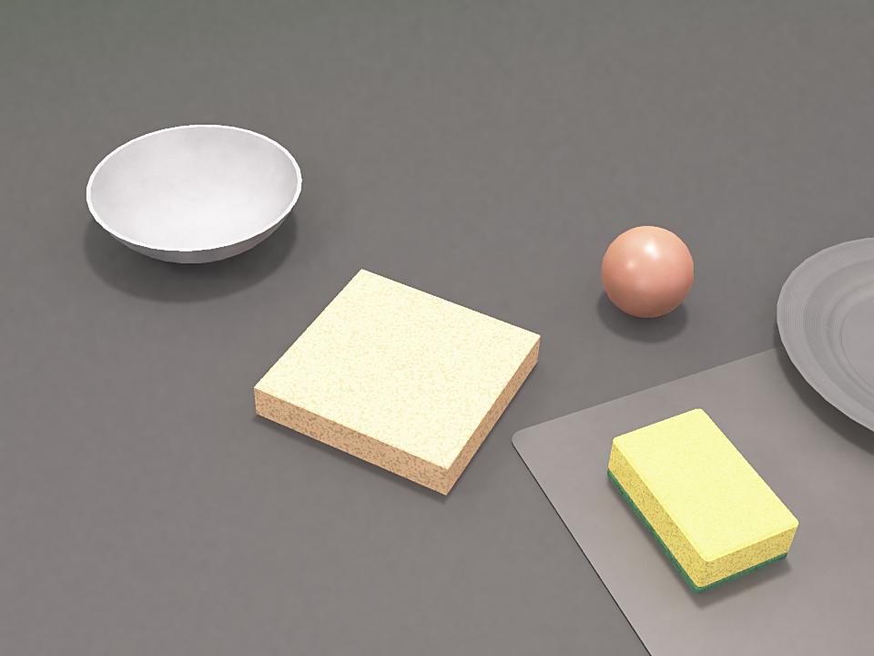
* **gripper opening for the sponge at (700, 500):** 7.4 cm.
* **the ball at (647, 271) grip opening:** 6.4 cm.
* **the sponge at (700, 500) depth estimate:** 73.2 cm.
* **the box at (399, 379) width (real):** 14.8 cm.
